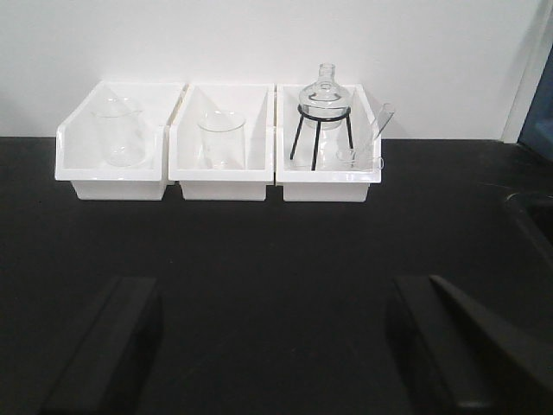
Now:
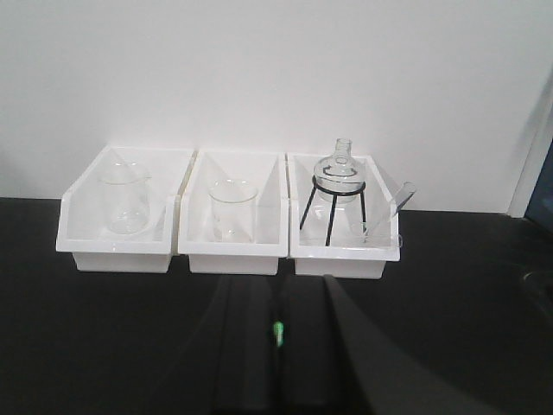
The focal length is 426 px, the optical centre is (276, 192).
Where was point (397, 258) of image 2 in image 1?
[379, 180]
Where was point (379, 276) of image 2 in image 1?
[364, 199]
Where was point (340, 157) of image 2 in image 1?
[325, 83]
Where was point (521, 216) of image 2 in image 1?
[514, 141]
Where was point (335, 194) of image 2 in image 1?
[320, 120]
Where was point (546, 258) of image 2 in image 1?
[533, 181]
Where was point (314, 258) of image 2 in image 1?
[299, 182]
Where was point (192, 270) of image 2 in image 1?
[185, 197]
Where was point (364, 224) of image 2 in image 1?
[351, 150]
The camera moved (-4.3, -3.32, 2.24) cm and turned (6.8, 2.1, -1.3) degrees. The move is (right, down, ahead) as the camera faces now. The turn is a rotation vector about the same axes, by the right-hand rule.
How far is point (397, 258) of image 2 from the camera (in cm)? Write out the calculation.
Same point in image 1: (379, 180)
Lens distortion: small
Without the rotation = (379, 180) rotated by (-6.8, -2.1, 1.3) degrees = (363, 233)
Disparity in x = 363 - 397 = -34 px
Pixels from centre = 363 - 276 = 87 px
Depth = (focal length · move right - pixels from centre · move ahead) / disparity = (426 · (-4.3) - 87 · 2.24) / (-34) = (-1831.8 - 194.88) / (-34) = -2026.68 / (-34) = 59.6 cm
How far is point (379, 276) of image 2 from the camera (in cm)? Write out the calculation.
Same point in image 1: (364, 199)
Lens distortion: small
Without the rotation = (364, 199) rotated by (-6.8, -2.1, 1.3) degrees = (348, 252)
Disparity in x = 348 - 379 = -31 px
Pixels from centre = 348 - 276 = 72 px
Depth = (focal length · move right - pixels from centre · move ahead) / disparity = (426 · (-4.3) - 72 · 2.24) / (-31) = (-1831.8 - 161.28) / (-31) = -1993.08 / (-31) = 64.3 cm
